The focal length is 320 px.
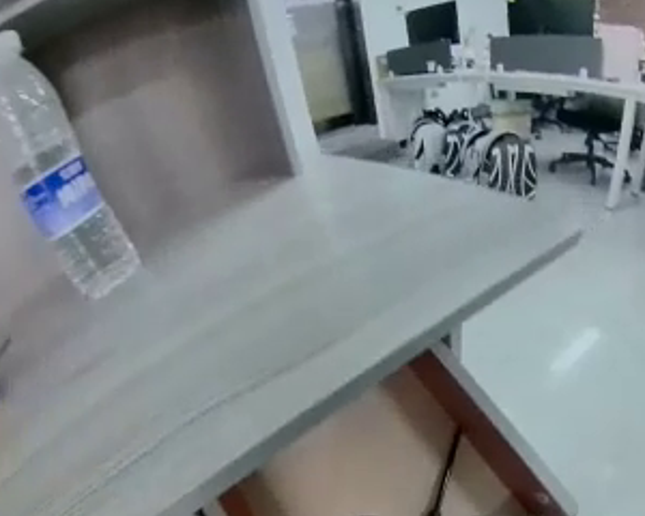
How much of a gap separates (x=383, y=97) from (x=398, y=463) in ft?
11.067

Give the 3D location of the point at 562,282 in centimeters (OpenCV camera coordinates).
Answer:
(97.8, 4.5, 111.7)

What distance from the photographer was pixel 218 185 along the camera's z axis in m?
0.470

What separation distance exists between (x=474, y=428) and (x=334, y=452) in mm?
112

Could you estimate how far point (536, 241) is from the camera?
0.529 ft

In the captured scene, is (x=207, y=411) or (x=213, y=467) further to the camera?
(x=207, y=411)

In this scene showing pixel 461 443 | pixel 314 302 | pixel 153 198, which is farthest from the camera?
pixel 153 198

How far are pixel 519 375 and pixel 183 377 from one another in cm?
98.8

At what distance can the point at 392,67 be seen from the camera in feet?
9.332

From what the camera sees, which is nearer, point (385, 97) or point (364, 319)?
point (364, 319)

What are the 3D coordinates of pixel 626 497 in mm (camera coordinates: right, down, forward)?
(713, 539, 394)

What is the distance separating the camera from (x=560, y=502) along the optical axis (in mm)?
133

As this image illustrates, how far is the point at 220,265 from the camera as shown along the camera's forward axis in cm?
23.8

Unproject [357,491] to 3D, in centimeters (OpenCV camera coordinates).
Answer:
(1.7, 17.0, 19.9)

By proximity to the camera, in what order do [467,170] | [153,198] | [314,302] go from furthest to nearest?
[467,170] → [153,198] → [314,302]

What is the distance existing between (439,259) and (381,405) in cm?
13.7

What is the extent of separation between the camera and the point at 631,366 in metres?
0.689

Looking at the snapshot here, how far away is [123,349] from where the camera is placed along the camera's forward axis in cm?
18.7

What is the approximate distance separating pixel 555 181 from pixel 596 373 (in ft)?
5.987

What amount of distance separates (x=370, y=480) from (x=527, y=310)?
110.8cm

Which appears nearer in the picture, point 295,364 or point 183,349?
point 295,364

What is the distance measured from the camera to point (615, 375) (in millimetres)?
687

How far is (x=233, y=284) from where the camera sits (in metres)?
0.207
